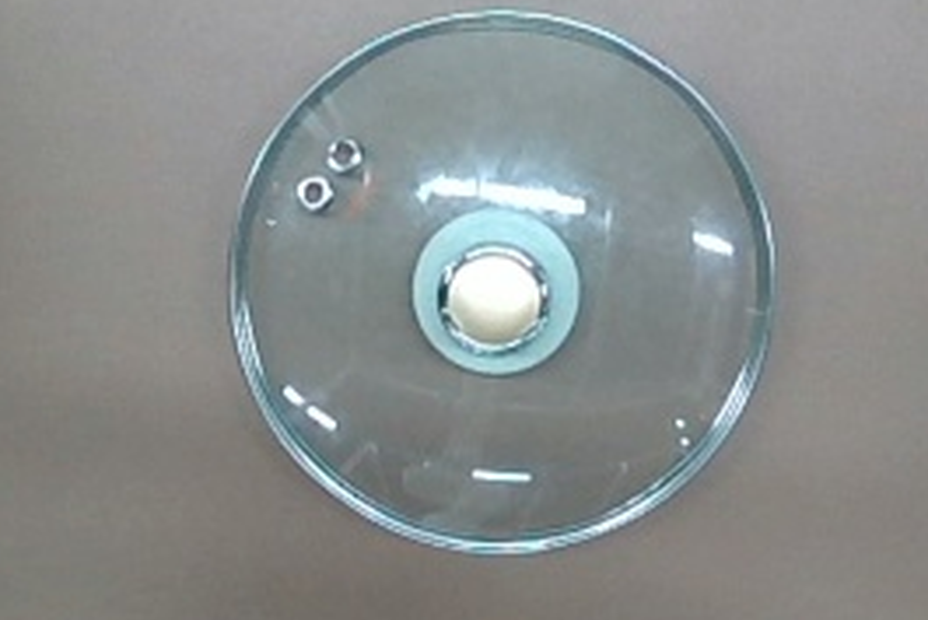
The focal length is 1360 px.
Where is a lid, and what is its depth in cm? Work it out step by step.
Location: (506, 250)
Endpoints: (232, 281), (772, 281)
Size in pixels = 772 - 232 = 540 px
Actual size ≈ 24.0 cm
Distance from the camera = focal length × actual size / size in pixels = 1360 × 24.0 / 540 = 60.4 cm
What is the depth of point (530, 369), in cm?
60.7
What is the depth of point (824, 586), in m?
0.609
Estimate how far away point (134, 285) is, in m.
0.610
